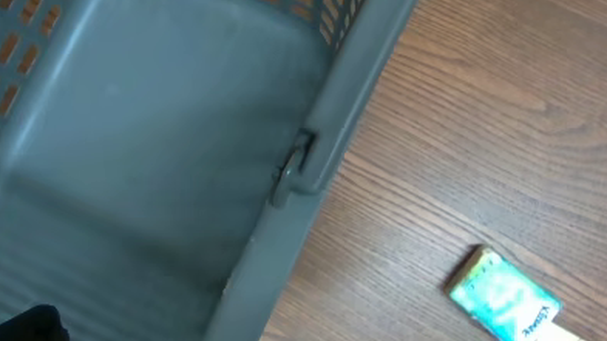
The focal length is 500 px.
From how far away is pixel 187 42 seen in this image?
17.04 inches

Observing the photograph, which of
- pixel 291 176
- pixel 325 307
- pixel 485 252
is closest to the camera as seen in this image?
pixel 291 176

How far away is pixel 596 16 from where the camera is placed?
0.436m

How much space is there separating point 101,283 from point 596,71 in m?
0.462

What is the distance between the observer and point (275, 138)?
42.2cm

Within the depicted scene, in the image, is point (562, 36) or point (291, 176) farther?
point (562, 36)

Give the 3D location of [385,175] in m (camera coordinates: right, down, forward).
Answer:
(0.071, 0.004, 0.434)

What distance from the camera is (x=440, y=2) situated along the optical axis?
446mm

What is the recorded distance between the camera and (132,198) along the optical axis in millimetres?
423

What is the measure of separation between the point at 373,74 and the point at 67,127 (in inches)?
13.81

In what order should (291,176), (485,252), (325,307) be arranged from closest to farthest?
(291,176) < (485,252) < (325,307)

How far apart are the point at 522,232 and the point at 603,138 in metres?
0.110

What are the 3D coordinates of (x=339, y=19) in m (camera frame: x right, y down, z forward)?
(0.025, -0.108, 0.356)

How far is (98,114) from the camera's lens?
1.413ft

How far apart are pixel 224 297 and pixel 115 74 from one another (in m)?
0.327

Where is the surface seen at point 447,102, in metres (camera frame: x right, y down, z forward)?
(0.127, -0.060, 0.437)

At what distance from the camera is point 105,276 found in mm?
418

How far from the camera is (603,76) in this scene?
43.1 cm

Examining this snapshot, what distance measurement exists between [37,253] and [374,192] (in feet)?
0.937

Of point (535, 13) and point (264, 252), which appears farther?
point (535, 13)

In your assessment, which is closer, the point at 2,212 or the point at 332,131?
the point at 332,131

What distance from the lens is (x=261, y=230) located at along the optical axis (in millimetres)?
163

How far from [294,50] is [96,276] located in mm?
250
